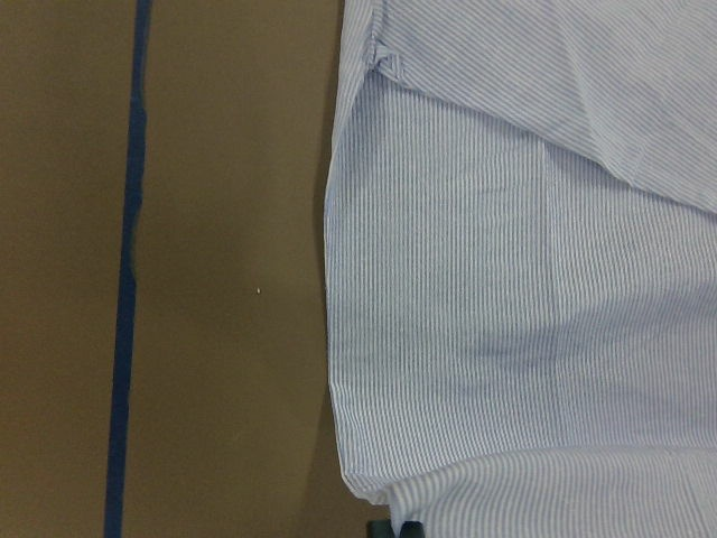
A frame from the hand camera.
does point column 559, row 368 exceed 17 centimetres in distance from the camera

Yes

camera to point column 82, row 479 distance pls
I need it in centimeters. Reply in plain English.

The estimated depth of point column 82, row 479 from the camera is 29.3 centimetres.

Estimate the distance from the camera to point column 674, row 242. I need it in centimeters. Reply in plain English.

Point column 674, row 242 appears at a camera distance of 30.2 centimetres.

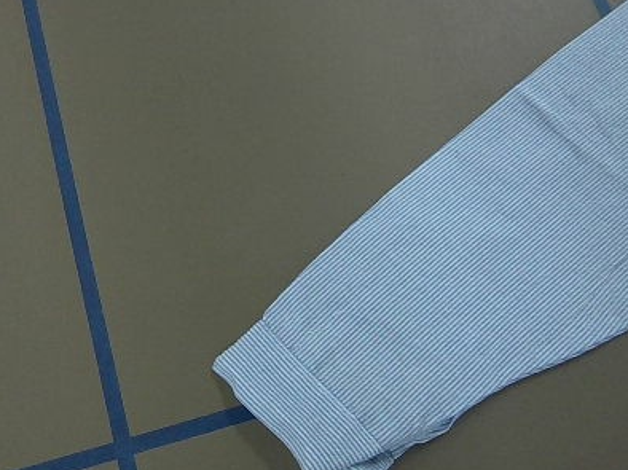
does point column 396, row 23 exceed 71 centimetres in distance from the camera

No

camera to point column 155, row 72 distance pls
I need it in centimeters. Reply in plain English.

The estimated depth of point column 155, row 72 from the camera is 50.9 centimetres.

Estimate the distance from the camera to point column 504, row 125. I need it in centimeters. Reply in plain English.

Point column 504, row 125 appears at a camera distance of 51.4 centimetres.

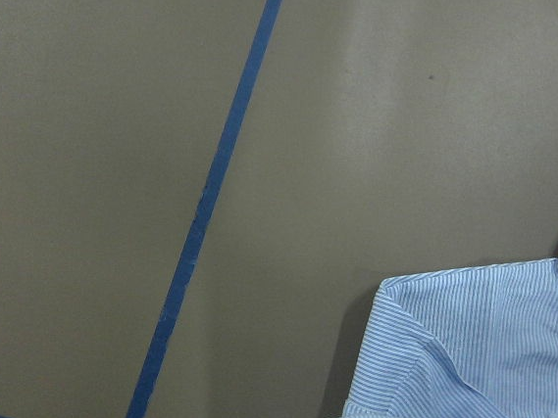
does point column 258, row 168 exceed 50 centimetres in distance from the camera

No

camera to point column 346, row 197 distance pls
I need it in centimeters. Reply in plain English.

The estimated depth of point column 346, row 197 from the camera is 29.2 centimetres.

Estimate the distance from the camera to point column 436, row 407. I need it in centimeters. Reply in plain English.

Point column 436, row 407 appears at a camera distance of 26.8 centimetres.

